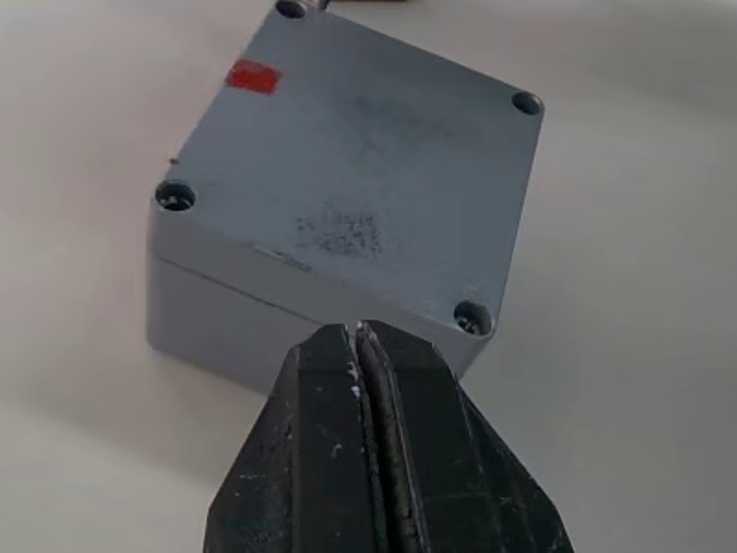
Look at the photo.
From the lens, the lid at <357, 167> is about 14.5 cm away.
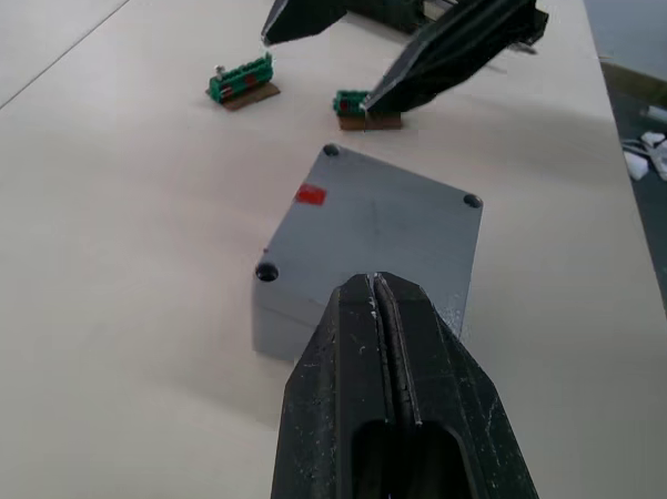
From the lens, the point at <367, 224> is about 15.5 cm away.
